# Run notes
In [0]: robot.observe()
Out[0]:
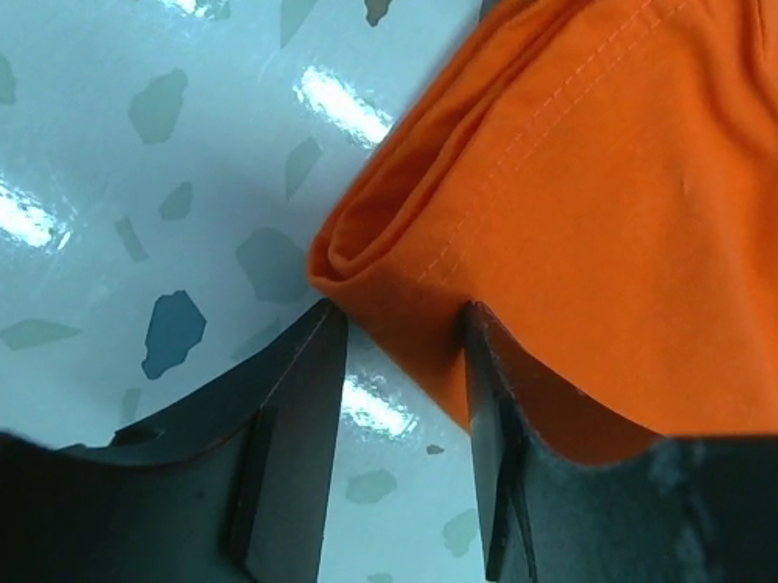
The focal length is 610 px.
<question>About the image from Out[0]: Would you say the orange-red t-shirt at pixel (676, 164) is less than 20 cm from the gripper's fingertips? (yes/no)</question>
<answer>yes</answer>
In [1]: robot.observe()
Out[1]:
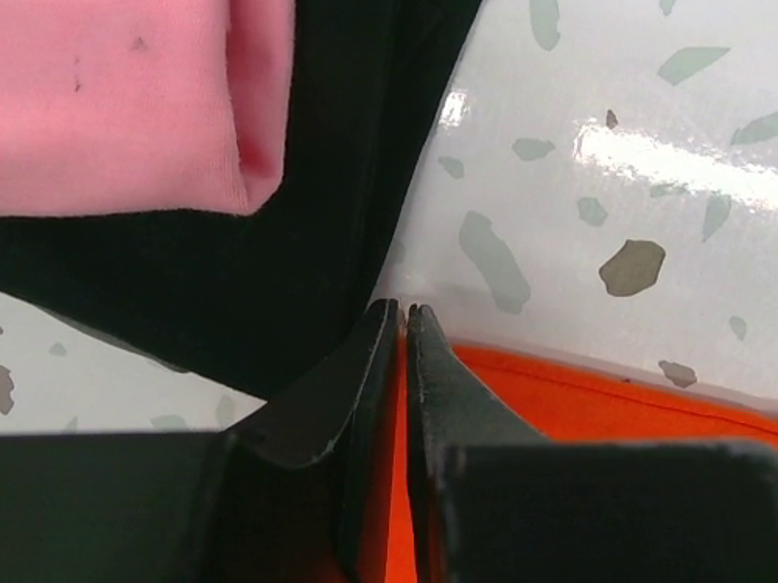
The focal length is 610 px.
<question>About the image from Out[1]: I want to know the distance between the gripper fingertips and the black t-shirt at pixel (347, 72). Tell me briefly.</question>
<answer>I estimate 5.9 cm.</answer>
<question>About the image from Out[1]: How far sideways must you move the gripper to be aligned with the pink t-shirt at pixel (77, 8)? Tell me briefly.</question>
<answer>Something like 6.0 cm left.</answer>
